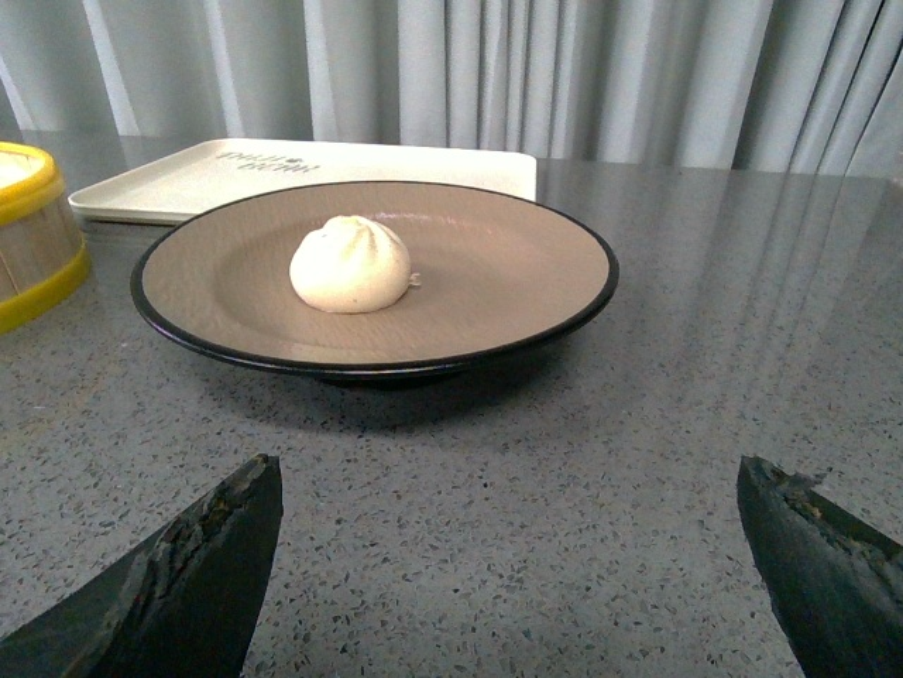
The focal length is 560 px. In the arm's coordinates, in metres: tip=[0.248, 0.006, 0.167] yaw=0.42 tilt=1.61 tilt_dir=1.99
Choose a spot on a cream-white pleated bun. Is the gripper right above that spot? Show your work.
Cream-white pleated bun: at (349, 267)
Spot straight below the gripper: below the picture
Gap right in the picture ~ -0.054 m
Gap up in the picture ~ 0.160 m
Picture right, in the arm's axes = (cos(yaw), sin(yaw)) = (cos(0.42), sin(0.42)) = (0.913, 0.408)
Picture up, in the arm's axes = (-sin(yaw), cos(yaw)) = (-0.408, 0.913)
Move = gap right * picture right + gap up * picture up = -0.054 * (0.913, 0.408) + 0.160 * (-0.408, 0.913) = (-0.115, 0.124) m
Goal = tip + move = (0.248, 0.006) + (-0.115, 0.124) = (0.133, 0.130) m
Distance to move = sqrt((-0.115)**2 + 0.124**2) = 0.169 m
Lined up (within 0.02 m)? 0.169 >= 0.02, so no
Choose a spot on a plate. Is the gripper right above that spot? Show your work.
Plate: at (515, 274)
Spot straight below the gripper: below the picture
Gap right in the picture ~ 0.025 m
Gap up in the picture ~ 0.201 m
Picture right, in the arm's axes = (cos(yaw), sin(yaw)) = (cos(0.42), sin(0.42)) = (0.913, 0.408)
Picture up, in the arm's axes = (-sin(yaw), cos(yaw)) = (-0.408, 0.913)
Move = gap right * picture right + gap up * picture up = 0.025 * (0.913, 0.408) + 0.201 * (-0.408, 0.913) = (-0.059, 0.194) m
Goal = tip + move = (0.248, 0.006) + (-0.059, 0.194) = (0.189, 0.200) m
Distance to move = sqrt((-0.059)**2 + 0.194**2) = 0.203 m
Lined up (within 0.02 m)? 0.203 >= 0.02, so no
